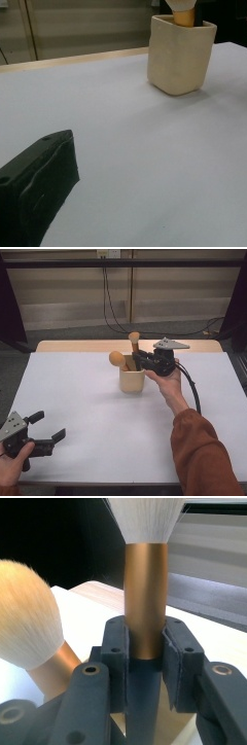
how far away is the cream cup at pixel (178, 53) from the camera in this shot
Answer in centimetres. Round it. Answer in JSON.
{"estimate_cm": 31}
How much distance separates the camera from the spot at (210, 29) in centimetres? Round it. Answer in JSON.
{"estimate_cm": 31}
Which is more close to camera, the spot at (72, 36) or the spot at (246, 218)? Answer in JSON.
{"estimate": "spot at (246, 218)"}
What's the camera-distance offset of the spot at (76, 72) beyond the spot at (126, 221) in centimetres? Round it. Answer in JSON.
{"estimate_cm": 24}
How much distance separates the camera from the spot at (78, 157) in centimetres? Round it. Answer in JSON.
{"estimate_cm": 24}
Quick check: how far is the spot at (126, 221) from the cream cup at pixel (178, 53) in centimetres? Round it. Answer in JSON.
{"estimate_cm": 23}
